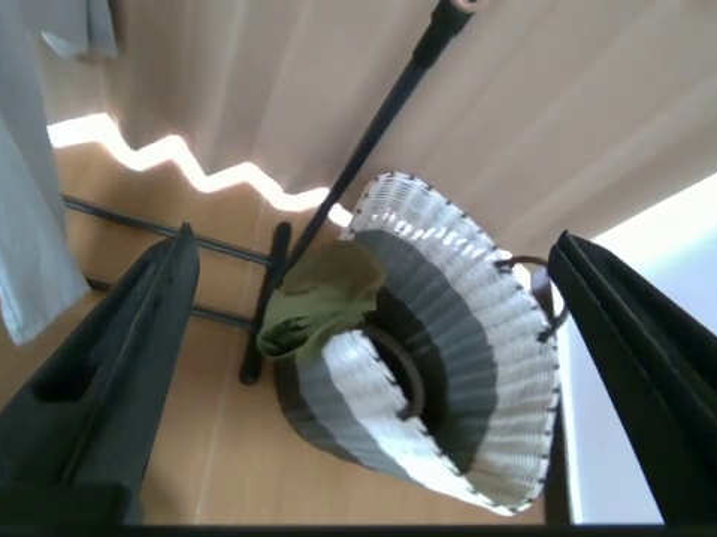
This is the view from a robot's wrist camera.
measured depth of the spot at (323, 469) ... 104.4 centimetres
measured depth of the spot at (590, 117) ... 93.6 centimetres
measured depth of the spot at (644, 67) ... 82.7 centimetres
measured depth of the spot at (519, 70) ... 84.2 centimetres
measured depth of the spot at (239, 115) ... 94.8 centimetres
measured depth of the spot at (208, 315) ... 103.5 centimetres
